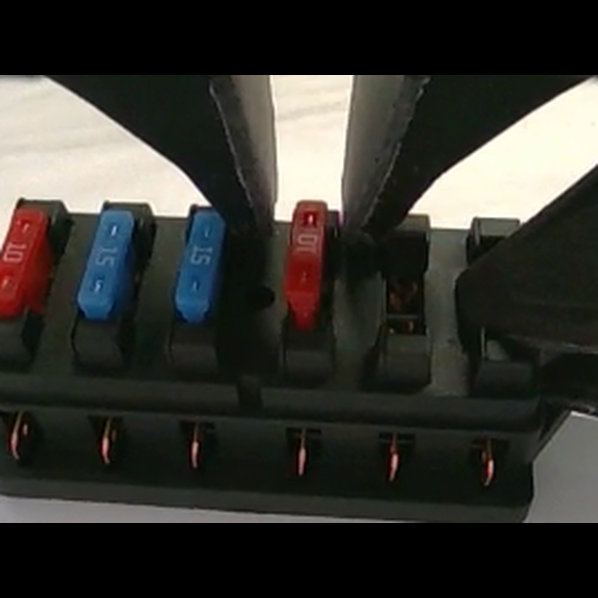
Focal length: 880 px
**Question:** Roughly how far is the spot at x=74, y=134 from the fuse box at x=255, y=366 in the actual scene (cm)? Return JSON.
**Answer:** {"value_cm": 10.2}

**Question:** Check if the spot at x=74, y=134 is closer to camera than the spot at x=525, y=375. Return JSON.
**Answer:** {"value": false}

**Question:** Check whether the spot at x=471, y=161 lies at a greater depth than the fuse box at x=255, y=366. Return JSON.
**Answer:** {"value": true}

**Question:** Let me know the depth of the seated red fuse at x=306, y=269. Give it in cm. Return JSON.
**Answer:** {"value_cm": 13.6}

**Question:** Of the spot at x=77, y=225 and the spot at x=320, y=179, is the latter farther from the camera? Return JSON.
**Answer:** {"value": true}

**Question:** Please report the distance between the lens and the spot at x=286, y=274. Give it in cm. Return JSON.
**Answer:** {"value_cm": 13.7}

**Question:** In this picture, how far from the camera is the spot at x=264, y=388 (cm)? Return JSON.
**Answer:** {"value_cm": 13.6}

